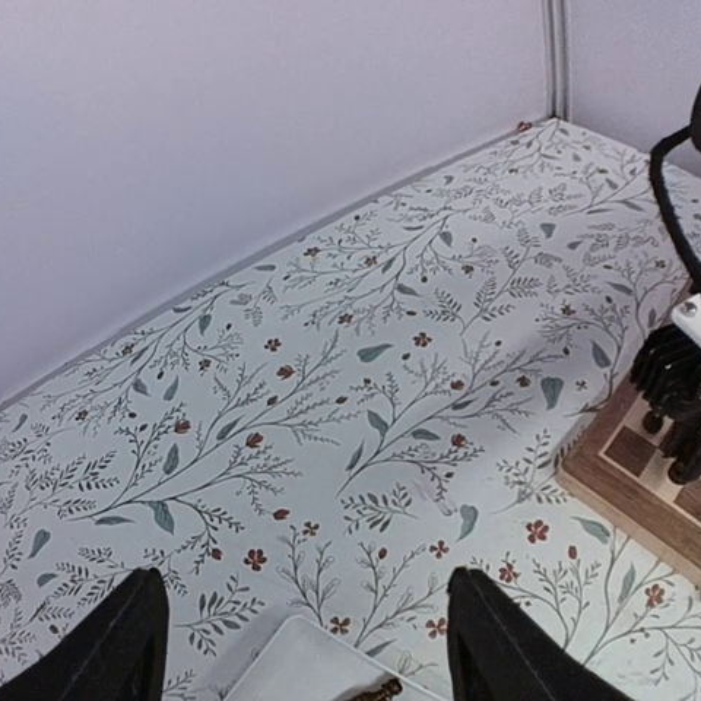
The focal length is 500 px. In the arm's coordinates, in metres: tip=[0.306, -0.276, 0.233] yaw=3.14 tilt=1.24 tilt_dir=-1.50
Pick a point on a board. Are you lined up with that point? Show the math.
Board: at (617, 468)
Going straight down, the gripper lands at: (386, 685)
Gap right in the image ≈ 0.170 m
Gap up in the image ≈ 0.111 m
Image right, in the arm's axes = (cos(yaw), sin(yaw)) = (cos(3.14), sin(3.14)) = (-1.000, 0.002)
Image up, in the arm's axes = (-sin(yaw), cos(yaw)) = (-0.002, -1.000)
Move = gap right × image right + gap up × image up = 0.170 × (-1.000, 0.002) + 0.111 × (-0.002, -1.000) = (-0.170, -0.111) m
Goal = tip + move = (0.306, -0.276) + (-0.170, -0.111) = (0.136, -0.387) m
Length of the move = √((-0.170)² + (-0.111)²) = 0.203 m
Lined up (within 0.02 m)? 0.203 ≥ 0.02, so no
